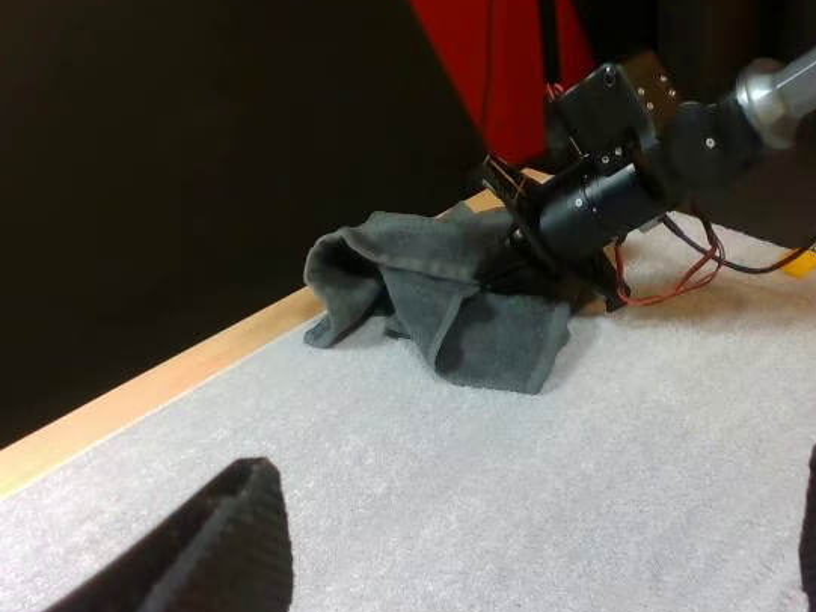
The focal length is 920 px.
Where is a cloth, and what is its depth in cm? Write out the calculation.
Position in the image: (414, 270)
Edges: (304, 274), (571, 308)
Size in pixels = sqrt((571 - 304)^2 + (308 - 274)^2) = 269 px
Real size: about 21.2 cm
Distance from the camera = focal length * real size / size in pixels = 920 * 21.2 / 269 = 72.5 cm
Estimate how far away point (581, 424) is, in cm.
62.7
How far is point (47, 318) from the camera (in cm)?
116.0
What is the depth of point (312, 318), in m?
0.781
